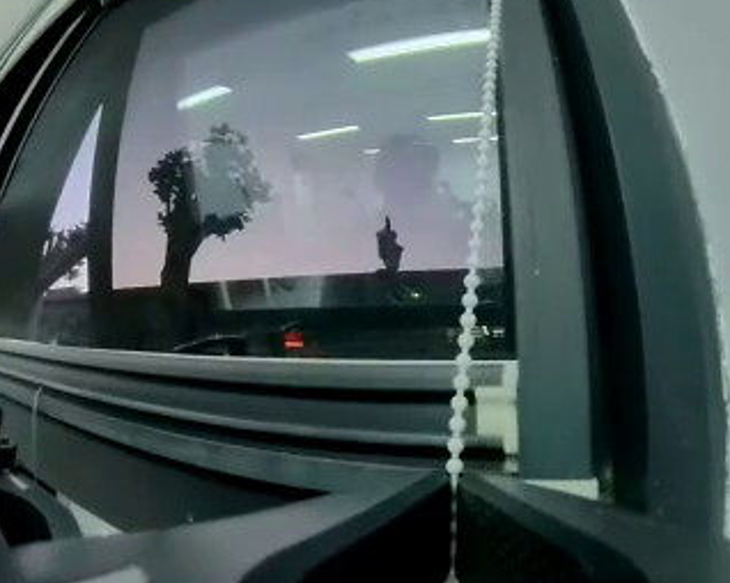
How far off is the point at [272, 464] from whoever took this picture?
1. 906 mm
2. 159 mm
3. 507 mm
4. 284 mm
2
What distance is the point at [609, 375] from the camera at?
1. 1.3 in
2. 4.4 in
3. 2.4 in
2
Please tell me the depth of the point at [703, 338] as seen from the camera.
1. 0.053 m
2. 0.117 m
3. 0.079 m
3
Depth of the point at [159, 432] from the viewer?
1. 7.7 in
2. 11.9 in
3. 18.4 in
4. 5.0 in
1
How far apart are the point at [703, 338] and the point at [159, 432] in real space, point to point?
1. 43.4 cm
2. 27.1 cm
2
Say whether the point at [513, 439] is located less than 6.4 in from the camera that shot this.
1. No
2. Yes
2
